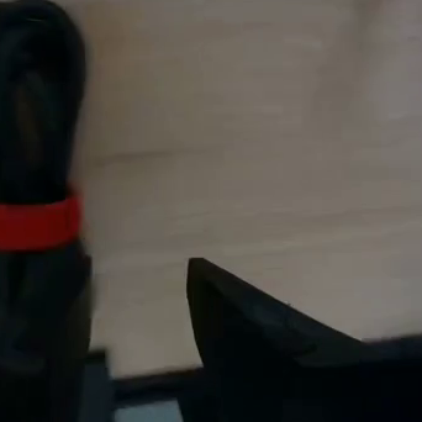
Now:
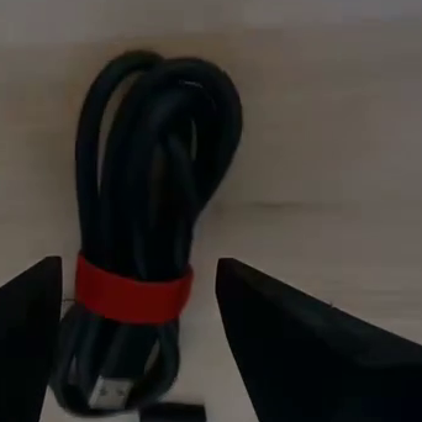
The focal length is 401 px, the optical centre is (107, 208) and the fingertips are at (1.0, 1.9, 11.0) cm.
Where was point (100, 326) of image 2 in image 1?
[8, 265]
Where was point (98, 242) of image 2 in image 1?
out of view
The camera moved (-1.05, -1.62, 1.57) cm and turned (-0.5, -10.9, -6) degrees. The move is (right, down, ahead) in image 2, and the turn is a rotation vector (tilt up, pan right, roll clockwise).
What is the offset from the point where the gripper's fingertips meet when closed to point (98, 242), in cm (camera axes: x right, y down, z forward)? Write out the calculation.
Same point in image 1: out of view, so can't triangulate
Depth: about 12.1 cm
Right of the camera = (x - centre x) * depth / focal length = (98 - 107) * 12.1 / 401 = -0.3 cm
Down from the camera = (y - centre y) * depth / focal length = (242 - 208) * 12.1 / 401 = 1.0 cm
Offset = (right, down, depth) - fingertips = (-0.3, 1.0, 12.1) - (1.0, 1.9, 11.0) = (-1.3, -0.9, 1.1) cm
Between the fingers? maybe
